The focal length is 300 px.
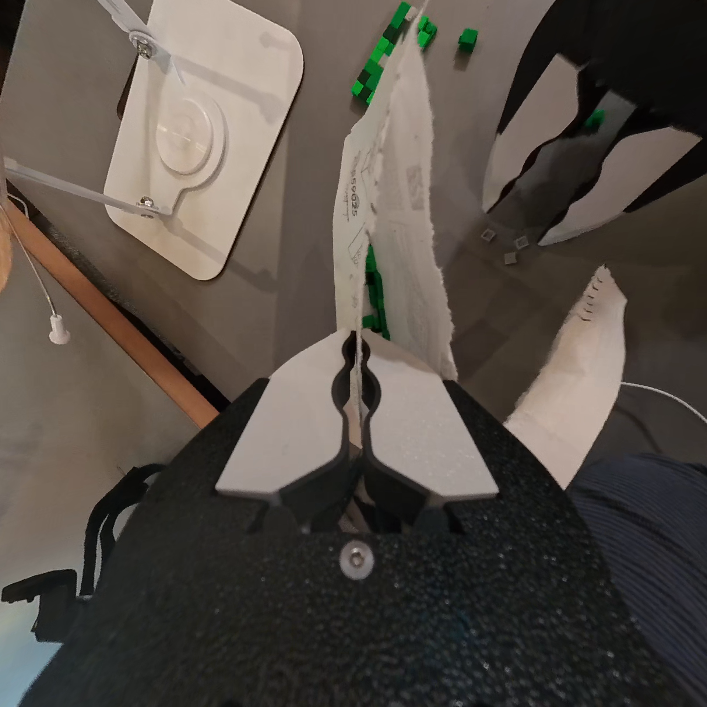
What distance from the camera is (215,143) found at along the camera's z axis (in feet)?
0.893

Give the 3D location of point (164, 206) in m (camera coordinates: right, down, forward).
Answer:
(-0.190, -0.148, 0.298)

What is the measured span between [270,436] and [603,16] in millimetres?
202

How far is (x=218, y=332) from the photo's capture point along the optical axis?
315 millimetres

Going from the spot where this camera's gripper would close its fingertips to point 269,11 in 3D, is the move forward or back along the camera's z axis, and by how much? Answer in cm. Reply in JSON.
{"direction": "forward", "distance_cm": 10.4}

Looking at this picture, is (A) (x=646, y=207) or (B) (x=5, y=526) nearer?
(A) (x=646, y=207)

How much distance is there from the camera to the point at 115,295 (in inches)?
13.71

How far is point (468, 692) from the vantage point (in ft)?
0.123

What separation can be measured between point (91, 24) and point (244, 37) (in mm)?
183

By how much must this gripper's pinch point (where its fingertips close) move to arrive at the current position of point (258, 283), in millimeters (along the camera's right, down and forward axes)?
(-95, -60, 149)

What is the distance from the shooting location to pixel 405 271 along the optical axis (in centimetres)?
10.5

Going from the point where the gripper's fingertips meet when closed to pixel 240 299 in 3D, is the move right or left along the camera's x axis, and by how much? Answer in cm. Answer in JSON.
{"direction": "left", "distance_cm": 11.6}

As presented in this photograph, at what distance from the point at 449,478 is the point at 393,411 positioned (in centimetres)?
2.4

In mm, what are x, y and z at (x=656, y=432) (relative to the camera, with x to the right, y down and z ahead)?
(226, 59, 221)

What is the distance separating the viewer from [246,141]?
26.9cm

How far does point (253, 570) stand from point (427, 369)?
7.3 centimetres

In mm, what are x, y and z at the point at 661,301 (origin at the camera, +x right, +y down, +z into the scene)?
(216, -37, 208)

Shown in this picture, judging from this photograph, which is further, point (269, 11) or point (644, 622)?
point (269, 11)

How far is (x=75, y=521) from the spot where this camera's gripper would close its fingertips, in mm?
459

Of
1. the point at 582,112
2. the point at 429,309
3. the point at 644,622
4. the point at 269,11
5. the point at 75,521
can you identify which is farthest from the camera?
the point at 75,521

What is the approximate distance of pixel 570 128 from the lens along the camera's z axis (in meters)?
0.151

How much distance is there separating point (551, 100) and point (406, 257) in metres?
0.132

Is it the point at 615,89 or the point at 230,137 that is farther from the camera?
the point at 230,137

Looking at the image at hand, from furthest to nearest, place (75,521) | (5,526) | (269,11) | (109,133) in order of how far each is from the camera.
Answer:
(5,526), (75,521), (109,133), (269,11)

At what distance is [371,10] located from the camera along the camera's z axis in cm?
22.7

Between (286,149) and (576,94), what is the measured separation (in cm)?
21.5

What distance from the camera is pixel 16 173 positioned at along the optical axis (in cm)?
18.2
